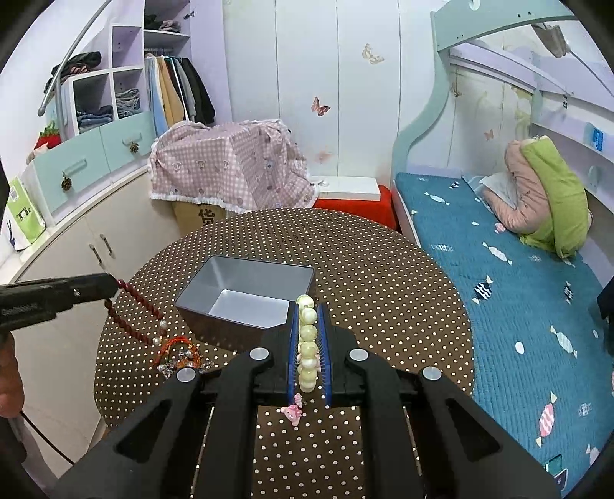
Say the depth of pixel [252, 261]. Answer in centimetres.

28.5 centimetres

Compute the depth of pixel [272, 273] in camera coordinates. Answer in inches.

11.4 inches

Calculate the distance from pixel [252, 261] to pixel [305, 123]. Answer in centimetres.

141.4 centimetres

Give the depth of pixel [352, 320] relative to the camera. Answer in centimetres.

28.4 centimetres

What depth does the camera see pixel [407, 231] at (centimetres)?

109.4 centimetres

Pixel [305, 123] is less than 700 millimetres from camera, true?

nope

